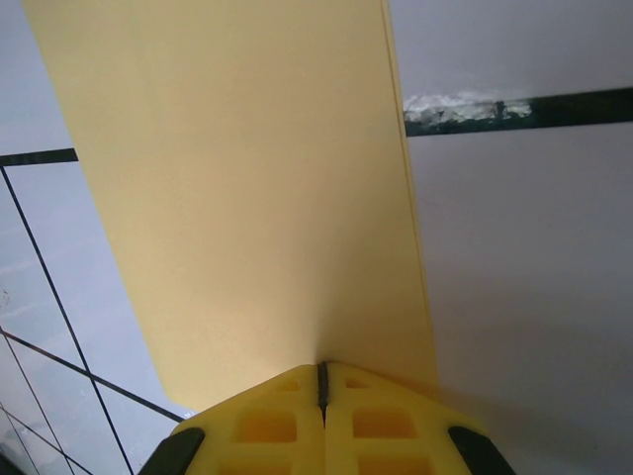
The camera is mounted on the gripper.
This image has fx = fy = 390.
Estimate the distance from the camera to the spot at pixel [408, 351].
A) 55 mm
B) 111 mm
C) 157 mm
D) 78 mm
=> D
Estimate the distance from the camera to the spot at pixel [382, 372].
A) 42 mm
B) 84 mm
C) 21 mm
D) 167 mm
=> B
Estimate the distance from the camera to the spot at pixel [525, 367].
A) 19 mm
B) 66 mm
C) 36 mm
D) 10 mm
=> B
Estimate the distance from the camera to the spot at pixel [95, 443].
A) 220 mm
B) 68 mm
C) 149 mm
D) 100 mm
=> A
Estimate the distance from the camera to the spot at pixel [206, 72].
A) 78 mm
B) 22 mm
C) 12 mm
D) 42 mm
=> A
